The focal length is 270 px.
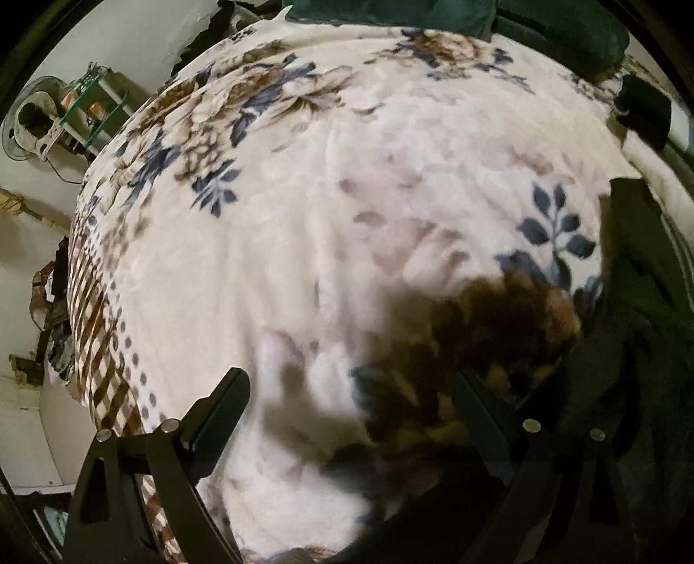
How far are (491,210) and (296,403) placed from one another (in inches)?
6.44

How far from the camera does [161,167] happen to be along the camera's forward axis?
221mm

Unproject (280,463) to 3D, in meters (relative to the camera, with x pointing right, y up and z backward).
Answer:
(-0.039, -0.097, -0.125)

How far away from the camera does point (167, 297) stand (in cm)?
16.8

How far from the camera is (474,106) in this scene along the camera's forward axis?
6.68 inches

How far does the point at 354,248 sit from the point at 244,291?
72 millimetres

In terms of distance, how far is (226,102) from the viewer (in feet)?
0.758

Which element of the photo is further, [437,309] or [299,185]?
[299,185]

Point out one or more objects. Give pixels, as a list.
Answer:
- dark green cushion (434, 13)
- folded black-and-grey cloth (642, 112)

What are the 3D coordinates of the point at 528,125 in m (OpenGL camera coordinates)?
(0.157, 0.147, -0.158)

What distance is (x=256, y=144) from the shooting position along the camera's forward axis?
0.637 feet

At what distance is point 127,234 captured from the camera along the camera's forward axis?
0.667ft

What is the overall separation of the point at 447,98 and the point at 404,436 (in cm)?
25.8

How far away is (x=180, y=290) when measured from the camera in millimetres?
167

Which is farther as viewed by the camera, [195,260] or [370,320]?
[195,260]

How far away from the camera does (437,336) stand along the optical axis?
13.1 centimetres

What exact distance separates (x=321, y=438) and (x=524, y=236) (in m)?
0.169

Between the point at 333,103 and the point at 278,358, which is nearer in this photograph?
the point at 278,358
